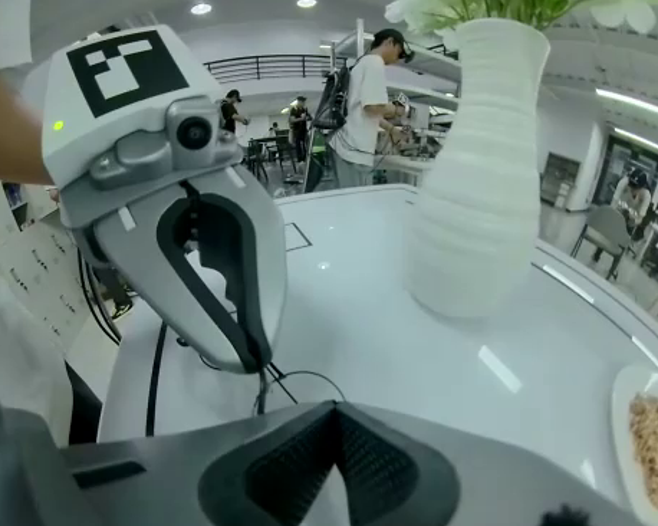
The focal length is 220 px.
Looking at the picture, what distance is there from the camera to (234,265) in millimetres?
120

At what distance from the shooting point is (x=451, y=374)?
4.58 inches

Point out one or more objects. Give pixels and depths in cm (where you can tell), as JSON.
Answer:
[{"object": "vase", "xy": [482, 168], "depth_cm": 10.4}, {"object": "glasses", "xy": [309, 383]}]

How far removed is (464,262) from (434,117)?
2.890m

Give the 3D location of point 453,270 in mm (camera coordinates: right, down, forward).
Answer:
(80, 4, 127)

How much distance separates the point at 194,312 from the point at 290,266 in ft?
0.529

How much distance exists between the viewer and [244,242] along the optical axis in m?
0.110

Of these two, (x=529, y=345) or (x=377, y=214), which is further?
(x=377, y=214)

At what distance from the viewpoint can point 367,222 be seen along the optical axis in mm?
348

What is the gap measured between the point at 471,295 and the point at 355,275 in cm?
11.7

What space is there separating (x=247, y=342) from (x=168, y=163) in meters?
0.099

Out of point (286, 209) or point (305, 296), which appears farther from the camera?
point (286, 209)

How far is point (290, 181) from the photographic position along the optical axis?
3.581 m

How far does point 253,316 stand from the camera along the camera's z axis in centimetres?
9.5

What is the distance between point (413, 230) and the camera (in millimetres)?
156

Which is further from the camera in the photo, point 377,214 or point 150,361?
point 377,214

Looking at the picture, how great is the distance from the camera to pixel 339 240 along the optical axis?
292mm

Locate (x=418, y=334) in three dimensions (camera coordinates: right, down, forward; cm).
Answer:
(6.8, 5.3, 14.8)
